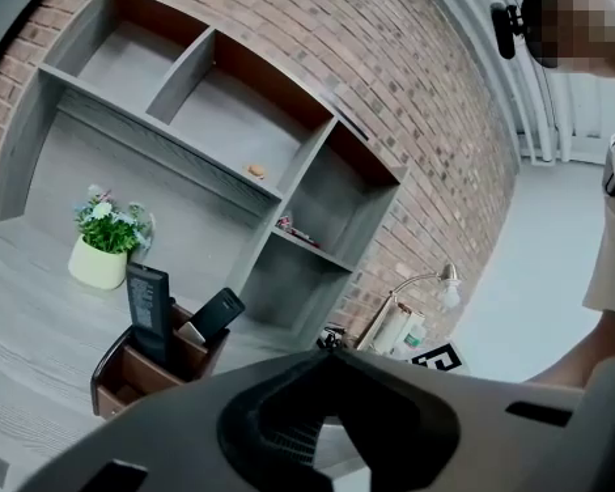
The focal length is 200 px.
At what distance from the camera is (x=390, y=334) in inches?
26.87

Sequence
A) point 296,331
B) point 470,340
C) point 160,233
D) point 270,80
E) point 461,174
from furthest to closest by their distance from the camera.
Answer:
point 470,340, point 461,174, point 296,331, point 160,233, point 270,80

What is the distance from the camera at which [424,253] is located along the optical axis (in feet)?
2.71

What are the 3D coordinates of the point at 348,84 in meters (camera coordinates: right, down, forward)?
(0.114, -0.497, 0.503)

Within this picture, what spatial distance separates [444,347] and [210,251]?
0.51m

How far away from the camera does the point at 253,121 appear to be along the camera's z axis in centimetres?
43.8

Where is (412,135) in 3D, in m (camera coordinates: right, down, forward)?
(0.389, -0.427, 0.635)

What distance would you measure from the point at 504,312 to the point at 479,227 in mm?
701

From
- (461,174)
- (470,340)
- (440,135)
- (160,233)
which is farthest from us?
(470,340)

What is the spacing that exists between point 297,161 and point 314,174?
0.11 m

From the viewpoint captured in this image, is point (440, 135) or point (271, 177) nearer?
point (271, 177)

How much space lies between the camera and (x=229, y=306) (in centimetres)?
24.9

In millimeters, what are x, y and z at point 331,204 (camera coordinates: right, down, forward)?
(70, -123, 576)

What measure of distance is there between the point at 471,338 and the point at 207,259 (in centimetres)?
176.7

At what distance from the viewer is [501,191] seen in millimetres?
1062

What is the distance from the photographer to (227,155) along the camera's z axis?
0.44m

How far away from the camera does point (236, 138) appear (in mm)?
435

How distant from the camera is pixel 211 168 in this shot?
41.5cm

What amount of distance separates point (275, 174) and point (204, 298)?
376 millimetres

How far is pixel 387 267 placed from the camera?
0.75 m

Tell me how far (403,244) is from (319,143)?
0.56m

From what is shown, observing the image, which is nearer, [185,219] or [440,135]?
[185,219]

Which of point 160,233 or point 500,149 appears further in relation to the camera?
point 500,149
